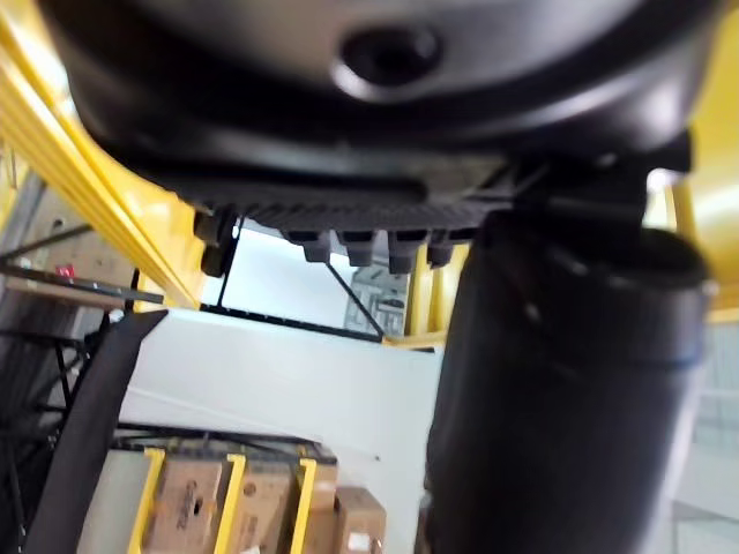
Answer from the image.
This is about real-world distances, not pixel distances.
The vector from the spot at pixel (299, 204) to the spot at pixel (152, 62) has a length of 29 mm.
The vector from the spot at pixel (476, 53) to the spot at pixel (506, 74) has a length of 5 mm.
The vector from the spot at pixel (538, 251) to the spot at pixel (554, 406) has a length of 23 mm.
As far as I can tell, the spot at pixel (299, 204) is 67 mm from the camera.
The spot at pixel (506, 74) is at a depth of 46 mm.
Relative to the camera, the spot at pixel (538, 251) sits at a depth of 48 mm.
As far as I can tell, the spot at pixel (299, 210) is 70 mm from the camera.
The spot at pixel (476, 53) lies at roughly 45 mm from the camera.
